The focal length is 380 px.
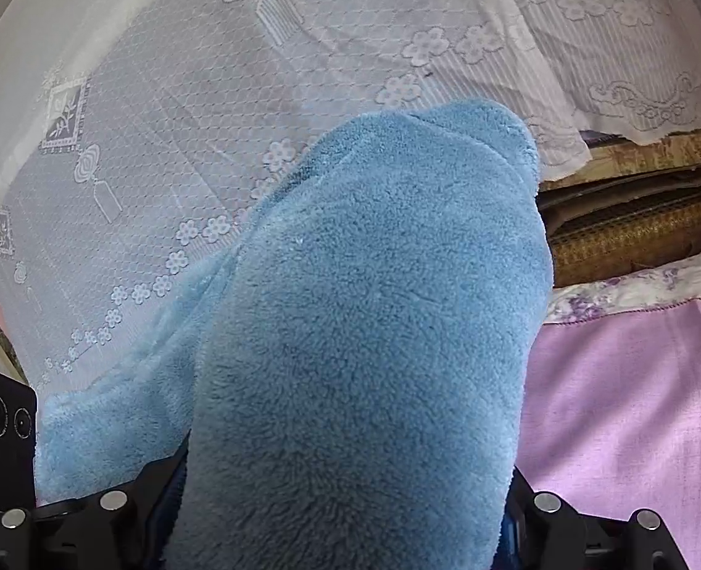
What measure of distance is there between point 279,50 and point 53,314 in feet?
2.617

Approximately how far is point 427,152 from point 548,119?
270mm

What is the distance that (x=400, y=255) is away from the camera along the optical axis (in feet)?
0.307

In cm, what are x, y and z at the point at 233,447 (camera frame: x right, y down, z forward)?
(-2.5, 3.5, 7.4)

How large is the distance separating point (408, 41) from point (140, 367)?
0.383 m

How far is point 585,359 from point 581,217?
22.3 cm

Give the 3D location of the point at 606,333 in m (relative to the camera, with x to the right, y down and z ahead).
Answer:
(0.184, 0.029, 0.225)

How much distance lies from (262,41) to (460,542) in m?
0.517

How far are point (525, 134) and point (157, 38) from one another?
22.66 inches

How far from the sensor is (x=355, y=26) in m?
0.352

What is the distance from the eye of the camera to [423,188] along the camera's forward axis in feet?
0.360

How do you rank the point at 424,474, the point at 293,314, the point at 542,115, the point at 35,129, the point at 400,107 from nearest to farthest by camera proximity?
the point at 424,474, the point at 293,314, the point at 542,115, the point at 400,107, the point at 35,129

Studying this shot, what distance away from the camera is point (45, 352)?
77.3 centimetres

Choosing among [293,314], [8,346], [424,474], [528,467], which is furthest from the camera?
[8,346]

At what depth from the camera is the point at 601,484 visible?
15.3 cm

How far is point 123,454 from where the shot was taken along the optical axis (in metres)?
0.115

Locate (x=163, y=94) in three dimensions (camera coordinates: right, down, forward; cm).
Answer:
(-28.2, -30.4, 48.4)

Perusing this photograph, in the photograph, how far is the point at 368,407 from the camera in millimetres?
72

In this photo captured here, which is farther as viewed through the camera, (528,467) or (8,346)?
(8,346)

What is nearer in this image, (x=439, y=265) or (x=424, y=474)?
(x=424, y=474)

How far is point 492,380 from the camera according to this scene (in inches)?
3.12

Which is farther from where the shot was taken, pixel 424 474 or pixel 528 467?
pixel 528 467

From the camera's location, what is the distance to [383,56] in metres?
0.357
